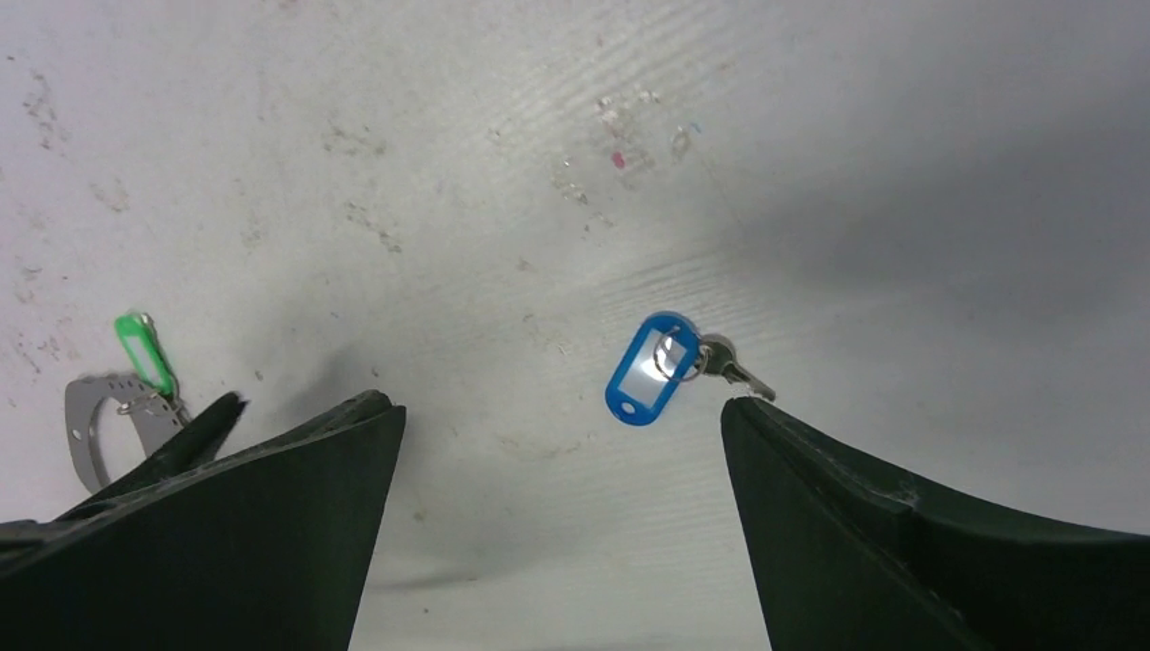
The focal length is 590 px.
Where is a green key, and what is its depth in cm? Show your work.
Location: (139, 350)
Edges: (128, 314), (163, 396)
Size in pixels = sqrt((163 - 128)^2 + (396 - 314)^2) = 89 px
Actual size ≈ 5.0 cm
Distance = focal length * actual size / size in pixels = 590 * 5.0 / 89 = 33.1 cm
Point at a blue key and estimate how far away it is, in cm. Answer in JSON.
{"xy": [655, 370], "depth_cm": 21.4}
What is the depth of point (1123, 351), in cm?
16.0
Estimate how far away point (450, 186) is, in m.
0.215
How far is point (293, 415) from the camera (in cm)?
30.1
